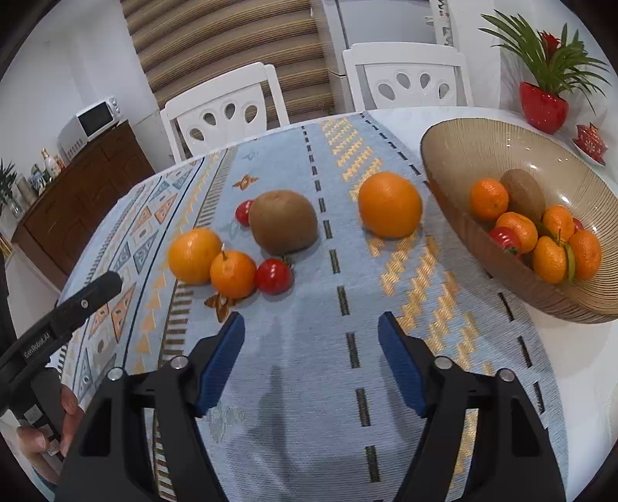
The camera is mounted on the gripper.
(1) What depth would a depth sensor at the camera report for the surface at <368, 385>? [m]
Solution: 0.13
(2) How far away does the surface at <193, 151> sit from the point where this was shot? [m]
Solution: 0.60
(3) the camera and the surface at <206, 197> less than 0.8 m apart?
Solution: yes
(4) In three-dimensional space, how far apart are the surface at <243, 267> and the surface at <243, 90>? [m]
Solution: 0.58
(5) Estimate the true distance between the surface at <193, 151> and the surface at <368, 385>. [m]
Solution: 0.72
